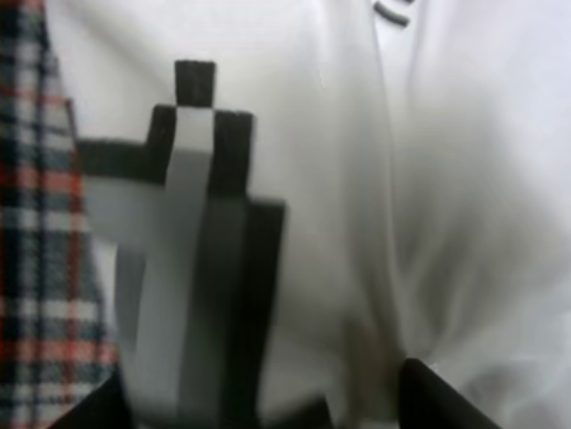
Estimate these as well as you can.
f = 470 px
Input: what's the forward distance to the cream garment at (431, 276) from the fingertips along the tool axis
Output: Still 0.036 metres.
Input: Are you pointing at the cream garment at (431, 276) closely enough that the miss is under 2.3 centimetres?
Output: no
